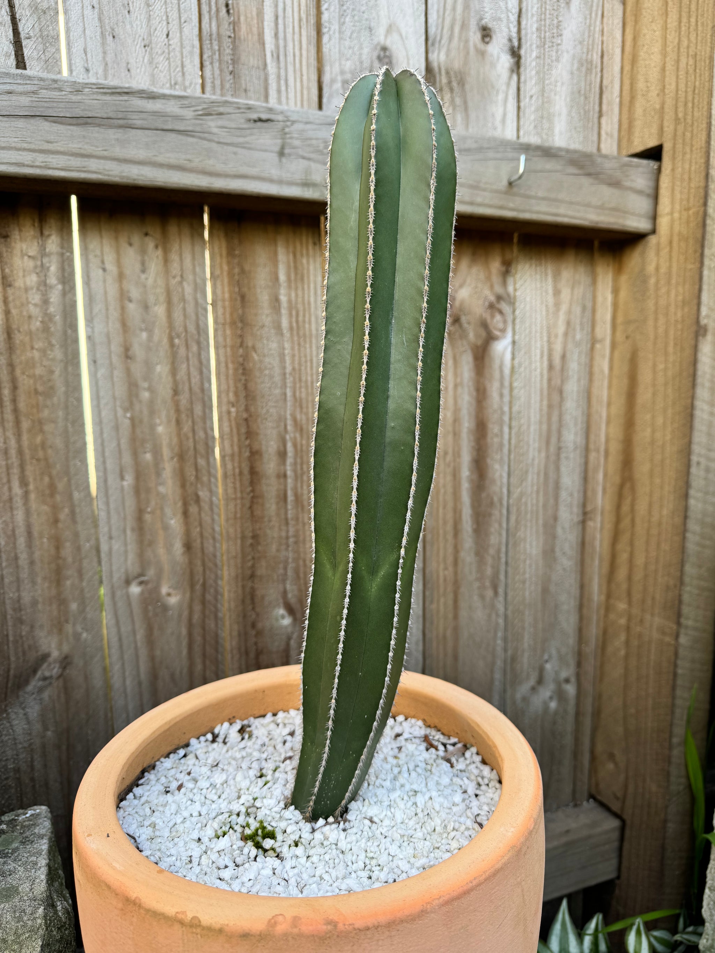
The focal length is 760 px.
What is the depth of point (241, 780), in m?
0.67
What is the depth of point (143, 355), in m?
0.80
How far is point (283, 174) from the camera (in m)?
0.77
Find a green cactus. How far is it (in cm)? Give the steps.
Pixel: (373, 418)
Edges: (338, 813), (401, 75)
Size in pixels = sqrt((401 - 338)^2 + (813 - 75)^2) = 741 px
Actual size ≈ 54.5 cm
Depth = focal length * actual size / size in pixels = 760 * 54.5 / 741 = 55.9 cm
